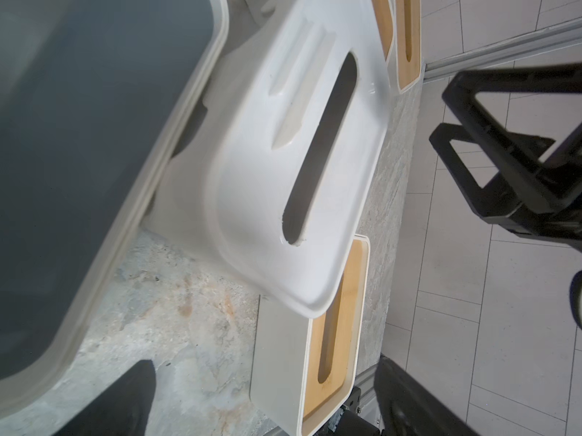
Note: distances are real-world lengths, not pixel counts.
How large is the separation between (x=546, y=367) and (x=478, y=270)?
0.617 ft

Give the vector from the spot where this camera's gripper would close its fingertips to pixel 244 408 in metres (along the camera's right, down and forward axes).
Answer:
(-0.037, 0.122, 0.137)

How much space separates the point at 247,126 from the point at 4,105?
105mm

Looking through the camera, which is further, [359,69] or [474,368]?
[474,368]

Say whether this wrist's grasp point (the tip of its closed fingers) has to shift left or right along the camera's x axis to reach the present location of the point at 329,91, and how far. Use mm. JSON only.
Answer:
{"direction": "right", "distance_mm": 29}

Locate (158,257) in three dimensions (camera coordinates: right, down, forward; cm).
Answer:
(-8.9, 2.4, 15.3)

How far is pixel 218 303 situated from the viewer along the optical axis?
0.20 meters

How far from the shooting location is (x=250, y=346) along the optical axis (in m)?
0.23

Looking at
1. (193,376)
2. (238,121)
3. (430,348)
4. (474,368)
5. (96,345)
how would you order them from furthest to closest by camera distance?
(430,348) → (474,368) → (193,376) → (96,345) → (238,121)

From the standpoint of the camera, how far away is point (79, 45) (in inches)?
4.42

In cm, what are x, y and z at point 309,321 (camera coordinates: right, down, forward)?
(1.4, 8.1, 20.3)

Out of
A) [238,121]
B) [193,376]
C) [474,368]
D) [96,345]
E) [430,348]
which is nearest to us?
[238,121]

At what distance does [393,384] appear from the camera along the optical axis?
8.1cm

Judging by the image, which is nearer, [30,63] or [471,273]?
[30,63]

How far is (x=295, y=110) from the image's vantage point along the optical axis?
12.2 centimetres

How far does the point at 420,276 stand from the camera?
650mm

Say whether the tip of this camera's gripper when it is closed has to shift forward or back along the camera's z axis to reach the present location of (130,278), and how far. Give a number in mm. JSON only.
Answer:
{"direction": "forward", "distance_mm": 47}

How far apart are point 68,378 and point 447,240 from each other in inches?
28.38

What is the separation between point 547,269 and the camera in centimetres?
53.1

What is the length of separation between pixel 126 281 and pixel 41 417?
0.237ft

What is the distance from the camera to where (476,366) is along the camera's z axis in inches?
21.92

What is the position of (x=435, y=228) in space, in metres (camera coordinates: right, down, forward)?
(0.360, 0.027, 0.654)

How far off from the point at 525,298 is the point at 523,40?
20.60 inches

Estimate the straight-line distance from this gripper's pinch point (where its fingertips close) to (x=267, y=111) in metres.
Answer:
0.10

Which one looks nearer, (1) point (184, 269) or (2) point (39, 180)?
(2) point (39, 180)

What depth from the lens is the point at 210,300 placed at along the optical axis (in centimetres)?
18.9

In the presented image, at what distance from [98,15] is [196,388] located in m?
0.23
